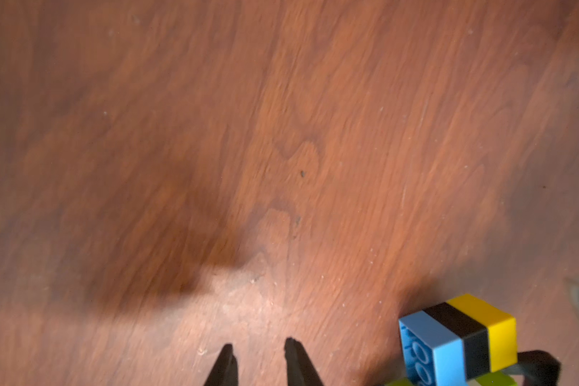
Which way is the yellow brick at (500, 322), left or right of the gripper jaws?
Right.
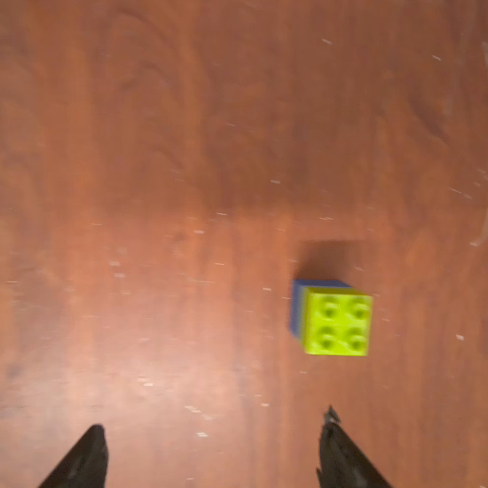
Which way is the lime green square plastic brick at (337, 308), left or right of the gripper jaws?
Right.
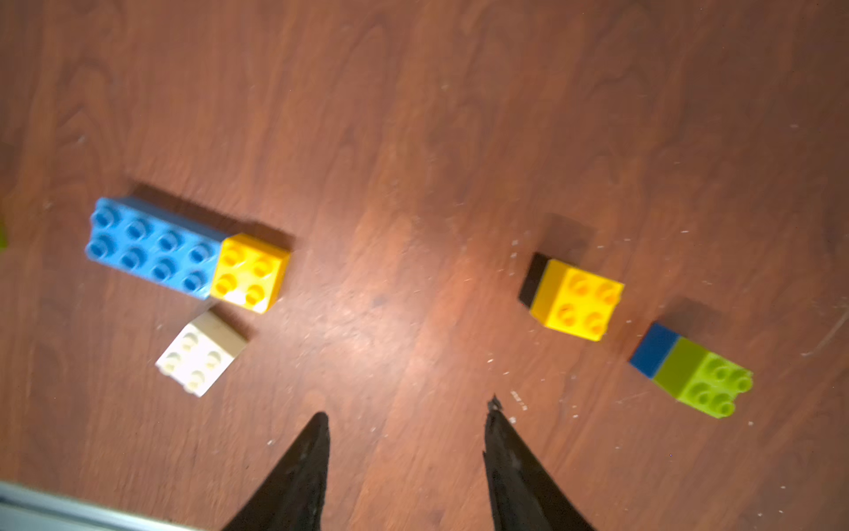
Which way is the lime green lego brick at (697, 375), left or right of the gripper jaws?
Right.
